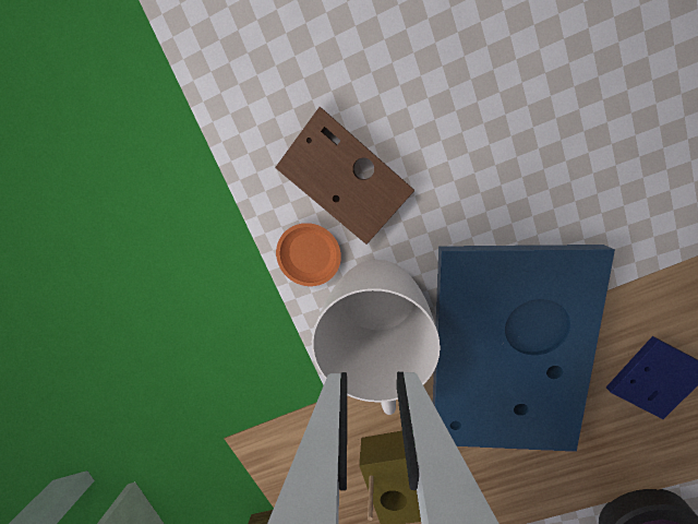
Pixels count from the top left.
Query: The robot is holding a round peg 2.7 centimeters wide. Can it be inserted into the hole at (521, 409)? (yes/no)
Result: no
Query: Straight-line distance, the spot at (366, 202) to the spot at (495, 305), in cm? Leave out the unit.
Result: 14.1
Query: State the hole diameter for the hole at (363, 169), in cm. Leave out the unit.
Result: 1.8
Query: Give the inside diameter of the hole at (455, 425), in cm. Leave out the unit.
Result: 1.1
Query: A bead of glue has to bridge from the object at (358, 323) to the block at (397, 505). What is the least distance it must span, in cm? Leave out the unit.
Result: 7.6
